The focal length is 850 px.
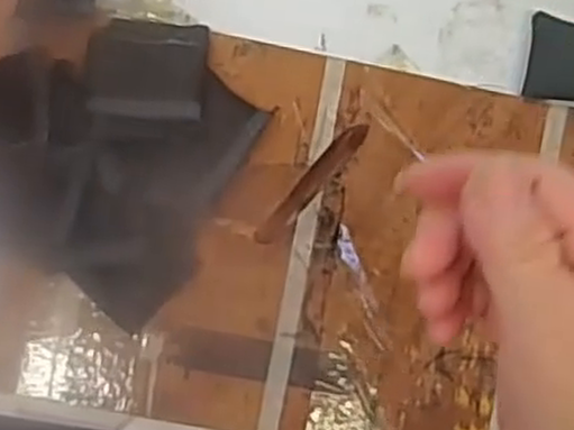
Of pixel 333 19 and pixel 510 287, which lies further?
pixel 333 19

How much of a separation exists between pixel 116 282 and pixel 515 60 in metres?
0.221

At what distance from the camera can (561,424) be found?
234 mm

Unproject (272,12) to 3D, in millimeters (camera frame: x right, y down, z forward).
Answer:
(-7, -98, 410)

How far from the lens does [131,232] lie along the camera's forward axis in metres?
0.377

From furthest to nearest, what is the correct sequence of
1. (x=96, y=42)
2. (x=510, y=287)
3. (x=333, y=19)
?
(x=333, y=19), (x=96, y=42), (x=510, y=287)

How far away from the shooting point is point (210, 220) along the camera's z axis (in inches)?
15.09

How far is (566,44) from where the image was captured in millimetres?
415

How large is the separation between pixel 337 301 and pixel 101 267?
108 mm

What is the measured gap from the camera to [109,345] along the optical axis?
37.7cm

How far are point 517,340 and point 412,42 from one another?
0.213 metres

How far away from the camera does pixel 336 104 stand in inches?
15.66

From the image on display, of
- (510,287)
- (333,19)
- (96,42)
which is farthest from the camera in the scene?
(333,19)

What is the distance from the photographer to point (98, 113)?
0.370 meters

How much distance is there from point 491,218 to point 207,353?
18.0 centimetres

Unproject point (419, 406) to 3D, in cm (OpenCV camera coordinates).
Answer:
(6.1, 8.8, 39.4)

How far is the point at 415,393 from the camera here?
0.395 meters

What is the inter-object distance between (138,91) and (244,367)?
13.2 cm

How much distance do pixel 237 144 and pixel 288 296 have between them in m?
0.073

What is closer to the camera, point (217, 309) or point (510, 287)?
point (510, 287)

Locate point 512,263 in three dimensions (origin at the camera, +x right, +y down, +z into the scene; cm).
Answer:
(6.3, 1.3, 23.9)

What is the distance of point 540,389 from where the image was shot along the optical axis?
0.236 meters

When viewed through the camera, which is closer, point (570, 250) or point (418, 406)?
point (570, 250)
